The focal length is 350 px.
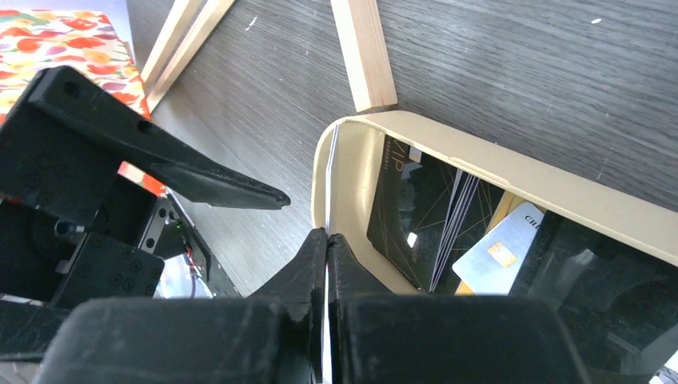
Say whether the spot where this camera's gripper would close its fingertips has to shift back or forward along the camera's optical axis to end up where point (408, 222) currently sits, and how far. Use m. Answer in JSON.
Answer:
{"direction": "forward", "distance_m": 0.047}

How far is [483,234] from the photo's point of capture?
6.30 inches

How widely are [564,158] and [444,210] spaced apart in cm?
5.5

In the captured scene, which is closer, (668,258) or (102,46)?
(668,258)

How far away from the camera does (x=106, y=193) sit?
0.17m

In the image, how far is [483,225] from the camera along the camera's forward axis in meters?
0.16

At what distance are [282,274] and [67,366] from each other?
0.218 feet

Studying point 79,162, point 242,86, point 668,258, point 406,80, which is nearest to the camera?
point 668,258

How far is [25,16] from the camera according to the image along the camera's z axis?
49.0cm

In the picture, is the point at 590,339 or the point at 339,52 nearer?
the point at 590,339

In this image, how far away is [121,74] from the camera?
1.522 ft

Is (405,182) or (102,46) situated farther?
(102,46)

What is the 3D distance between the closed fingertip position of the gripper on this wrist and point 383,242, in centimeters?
7.9

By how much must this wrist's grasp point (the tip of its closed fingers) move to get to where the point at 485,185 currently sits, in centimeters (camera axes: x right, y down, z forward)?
(7.0, -2.3, 0.4)

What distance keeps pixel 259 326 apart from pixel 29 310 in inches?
5.94

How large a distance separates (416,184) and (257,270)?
0.31m

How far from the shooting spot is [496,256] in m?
0.15

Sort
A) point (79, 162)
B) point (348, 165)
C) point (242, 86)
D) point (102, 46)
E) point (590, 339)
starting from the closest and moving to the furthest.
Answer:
1. point (590, 339)
2. point (79, 162)
3. point (348, 165)
4. point (242, 86)
5. point (102, 46)

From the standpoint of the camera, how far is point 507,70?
149mm

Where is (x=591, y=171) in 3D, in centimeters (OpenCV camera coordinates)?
(10.1, -1.0, 13.5)

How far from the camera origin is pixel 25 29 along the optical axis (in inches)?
18.55

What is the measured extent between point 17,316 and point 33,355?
16 mm

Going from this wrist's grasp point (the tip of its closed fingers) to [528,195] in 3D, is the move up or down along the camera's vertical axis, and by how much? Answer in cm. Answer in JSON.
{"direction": "up", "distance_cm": 1.8}

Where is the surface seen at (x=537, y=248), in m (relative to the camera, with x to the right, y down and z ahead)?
(0.083, 0.021, 0.141)

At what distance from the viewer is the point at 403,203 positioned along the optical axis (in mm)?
196

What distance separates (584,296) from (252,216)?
33.3cm

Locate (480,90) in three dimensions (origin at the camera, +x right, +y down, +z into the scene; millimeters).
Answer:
(68, -49, 160)
